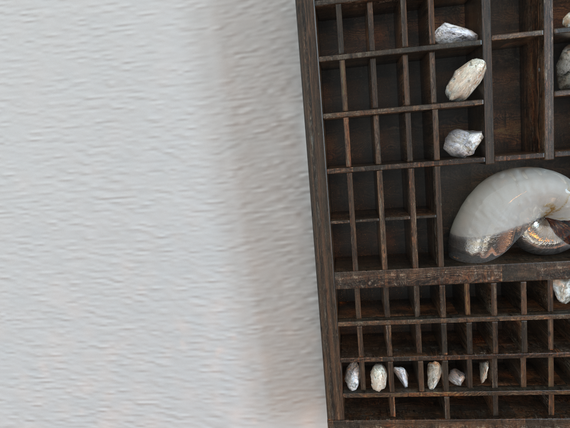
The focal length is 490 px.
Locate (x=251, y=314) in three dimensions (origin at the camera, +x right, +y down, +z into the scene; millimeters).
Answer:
(-33, 101, 479)

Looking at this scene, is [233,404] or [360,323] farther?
[233,404]

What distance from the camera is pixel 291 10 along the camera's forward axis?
17.6 inches

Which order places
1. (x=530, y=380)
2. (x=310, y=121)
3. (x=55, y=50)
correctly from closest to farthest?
(x=310, y=121)
(x=530, y=380)
(x=55, y=50)

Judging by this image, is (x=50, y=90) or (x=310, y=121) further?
(x=50, y=90)

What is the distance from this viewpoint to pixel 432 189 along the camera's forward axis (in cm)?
39

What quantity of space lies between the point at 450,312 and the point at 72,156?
380 mm

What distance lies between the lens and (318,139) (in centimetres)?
39

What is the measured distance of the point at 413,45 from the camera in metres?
0.42

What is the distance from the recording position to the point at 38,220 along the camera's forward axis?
1.63 feet

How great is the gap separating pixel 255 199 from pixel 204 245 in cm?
7

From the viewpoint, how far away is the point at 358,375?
0.42 metres

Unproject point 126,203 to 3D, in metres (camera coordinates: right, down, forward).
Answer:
(-0.16, -0.01, 0.48)

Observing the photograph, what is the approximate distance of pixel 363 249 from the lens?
45cm

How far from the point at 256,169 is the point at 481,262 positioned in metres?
0.21

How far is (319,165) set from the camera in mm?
388

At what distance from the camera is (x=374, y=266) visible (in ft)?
1.34

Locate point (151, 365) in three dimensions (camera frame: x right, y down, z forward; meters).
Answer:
(-0.14, 0.16, 0.50)

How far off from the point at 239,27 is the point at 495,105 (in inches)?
9.3

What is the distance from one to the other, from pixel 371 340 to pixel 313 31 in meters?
0.27

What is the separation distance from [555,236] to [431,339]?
13cm

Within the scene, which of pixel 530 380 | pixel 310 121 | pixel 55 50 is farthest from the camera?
pixel 55 50
